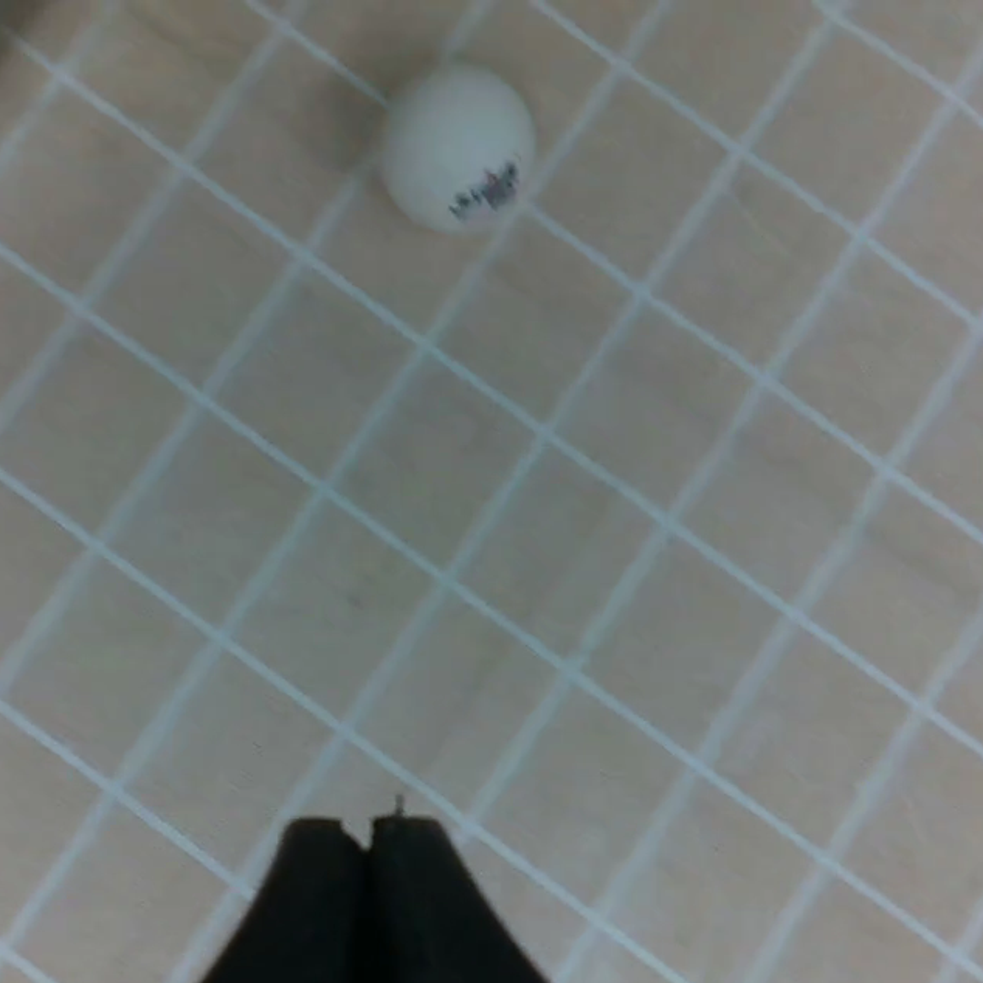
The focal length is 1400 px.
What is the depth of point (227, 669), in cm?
36.3
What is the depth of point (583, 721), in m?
0.365
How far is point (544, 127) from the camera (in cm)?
38.1
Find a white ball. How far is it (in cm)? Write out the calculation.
Position in the image: (461, 126)
Edges: (458, 64), (458, 231)
Span in pixels = 231 - 64 = 167 px
True span ≈ 4.0 cm
Distance = focal length * true span / span in pixels = 1400 * 4.0 / 167 = 33.5 cm
